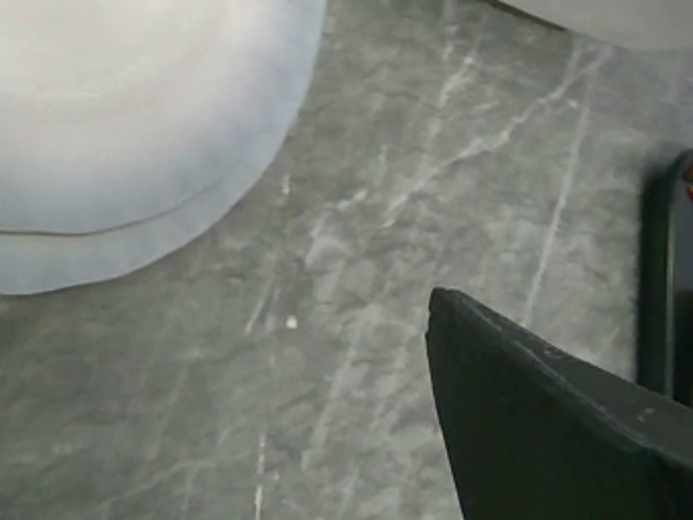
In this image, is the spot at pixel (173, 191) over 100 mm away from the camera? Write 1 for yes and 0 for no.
1
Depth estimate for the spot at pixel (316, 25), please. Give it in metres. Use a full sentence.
Seen from the camera, the spot at pixel (316, 25) lies at a depth of 0.26 m.
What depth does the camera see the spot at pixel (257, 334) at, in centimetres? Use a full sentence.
The spot at pixel (257, 334) lies at roughly 32 cm from the camera.
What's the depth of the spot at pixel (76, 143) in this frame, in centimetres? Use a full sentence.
The distance between the lens and the spot at pixel (76, 143) is 21 cm.
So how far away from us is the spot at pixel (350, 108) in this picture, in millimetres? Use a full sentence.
The spot at pixel (350, 108) has a depth from the camera of 348 mm.
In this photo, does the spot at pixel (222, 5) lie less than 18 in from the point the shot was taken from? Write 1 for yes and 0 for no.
1
